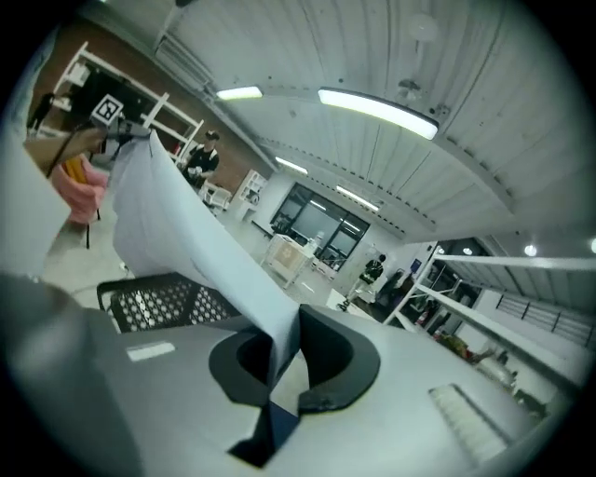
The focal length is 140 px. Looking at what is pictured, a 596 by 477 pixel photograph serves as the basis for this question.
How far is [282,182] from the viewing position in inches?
220.39

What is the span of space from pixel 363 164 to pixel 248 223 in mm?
4589

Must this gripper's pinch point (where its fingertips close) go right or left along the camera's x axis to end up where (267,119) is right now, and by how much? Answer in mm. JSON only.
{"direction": "left", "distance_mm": 753}

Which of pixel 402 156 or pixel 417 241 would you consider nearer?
pixel 402 156

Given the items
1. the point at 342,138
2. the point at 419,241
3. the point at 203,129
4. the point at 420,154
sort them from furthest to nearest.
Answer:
the point at 419,241, the point at 203,129, the point at 342,138, the point at 420,154

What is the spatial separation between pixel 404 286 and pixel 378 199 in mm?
2828

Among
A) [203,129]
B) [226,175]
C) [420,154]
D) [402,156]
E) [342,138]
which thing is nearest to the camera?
[420,154]

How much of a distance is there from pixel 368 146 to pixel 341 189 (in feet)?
5.043

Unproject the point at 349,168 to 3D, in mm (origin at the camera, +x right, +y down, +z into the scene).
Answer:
(1098, -1522, 2858)

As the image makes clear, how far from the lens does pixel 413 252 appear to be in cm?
403.4

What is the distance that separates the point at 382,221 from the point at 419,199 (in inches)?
93.49

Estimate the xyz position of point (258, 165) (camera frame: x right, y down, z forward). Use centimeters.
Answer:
(-159.9, -272.2, 492.9)

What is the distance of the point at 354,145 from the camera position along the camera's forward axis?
2079 millimetres

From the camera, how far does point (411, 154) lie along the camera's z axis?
1.438 meters

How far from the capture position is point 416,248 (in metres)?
4.023

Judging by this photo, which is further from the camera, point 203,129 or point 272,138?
point 272,138

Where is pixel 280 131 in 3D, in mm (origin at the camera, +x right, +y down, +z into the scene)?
(-479, -2575, 2977)

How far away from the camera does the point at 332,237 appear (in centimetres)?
507.6

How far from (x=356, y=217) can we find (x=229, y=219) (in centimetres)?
440.1

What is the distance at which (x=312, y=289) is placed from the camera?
129.06 inches

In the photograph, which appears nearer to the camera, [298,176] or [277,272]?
[277,272]

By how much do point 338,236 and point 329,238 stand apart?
35.5cm

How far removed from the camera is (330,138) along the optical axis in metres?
2.269

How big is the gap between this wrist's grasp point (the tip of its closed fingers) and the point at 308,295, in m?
3.023

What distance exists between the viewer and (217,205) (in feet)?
12.001

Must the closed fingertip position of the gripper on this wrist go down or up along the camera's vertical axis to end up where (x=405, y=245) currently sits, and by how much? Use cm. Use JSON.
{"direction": "down", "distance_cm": 25.3}

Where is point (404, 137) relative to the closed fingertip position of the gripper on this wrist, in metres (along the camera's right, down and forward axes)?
(1.292, -1.275, 1.173)
